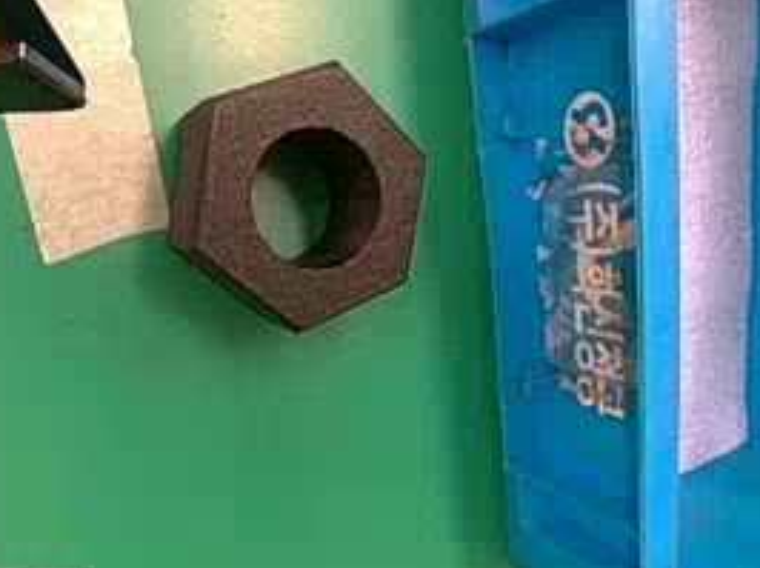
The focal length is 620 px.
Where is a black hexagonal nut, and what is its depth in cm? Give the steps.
Pixel: (312, 109)
Edges: (281, 325), (314, 67)
Span in pixels = sqrt((314 - 281)**2 + (325 - 67)**2) = 260 px
Real span ~ 9.2 cm
Distance = focal length * real span / span in pixels = 620 * 9.2 / 260 = 21.9 cm
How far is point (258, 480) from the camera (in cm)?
29.1
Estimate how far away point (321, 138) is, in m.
0.241
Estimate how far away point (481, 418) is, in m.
0.345
